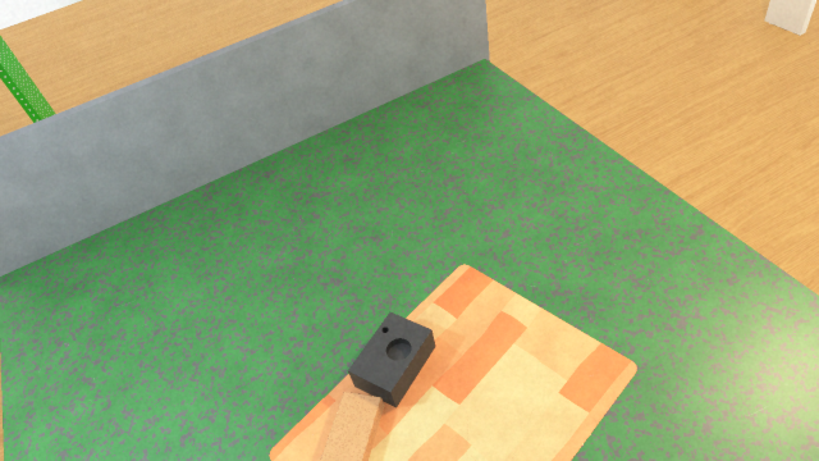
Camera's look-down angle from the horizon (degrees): 46
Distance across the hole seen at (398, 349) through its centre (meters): 0.034
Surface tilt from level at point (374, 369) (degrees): 0
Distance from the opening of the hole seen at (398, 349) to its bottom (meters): 0.012
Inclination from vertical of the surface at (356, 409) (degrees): 90
